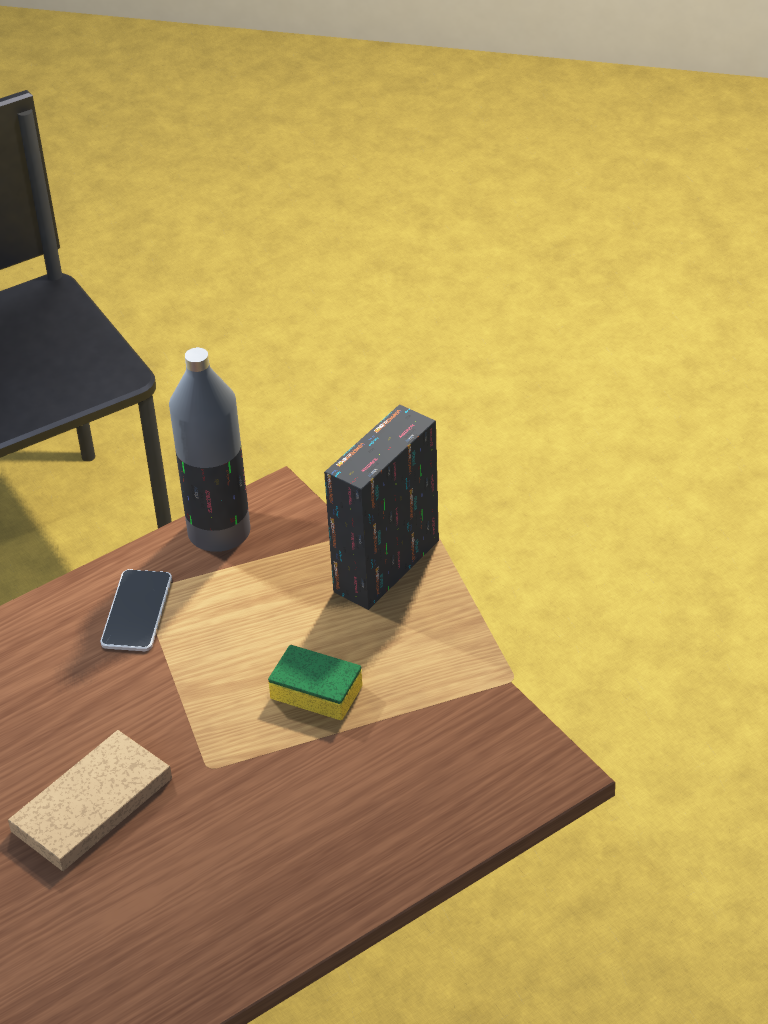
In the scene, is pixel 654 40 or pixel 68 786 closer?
pixel 68 786

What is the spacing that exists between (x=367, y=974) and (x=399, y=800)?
0.83 meters

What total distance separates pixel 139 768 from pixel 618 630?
4.725ft

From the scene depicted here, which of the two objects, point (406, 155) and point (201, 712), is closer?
point (201, 712)

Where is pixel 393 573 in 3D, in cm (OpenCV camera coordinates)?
(1.3, 8.2, 264.0)

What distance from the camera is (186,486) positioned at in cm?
265.2

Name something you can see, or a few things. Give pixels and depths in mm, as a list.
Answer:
- phone (136,610): 2628 mm

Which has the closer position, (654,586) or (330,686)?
(330,686)

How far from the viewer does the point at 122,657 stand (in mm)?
2578

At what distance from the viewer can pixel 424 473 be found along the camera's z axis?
102.31 inches

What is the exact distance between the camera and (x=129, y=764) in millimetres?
2414

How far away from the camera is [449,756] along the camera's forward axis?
2436 mm

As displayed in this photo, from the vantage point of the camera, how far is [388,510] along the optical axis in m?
2.56

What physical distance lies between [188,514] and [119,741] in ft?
1.25

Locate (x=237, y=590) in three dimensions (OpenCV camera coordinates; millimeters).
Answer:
(-198, 106, 2660)

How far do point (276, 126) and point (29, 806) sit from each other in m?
2.90

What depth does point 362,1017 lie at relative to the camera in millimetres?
3065

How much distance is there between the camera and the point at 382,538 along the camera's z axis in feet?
8.45
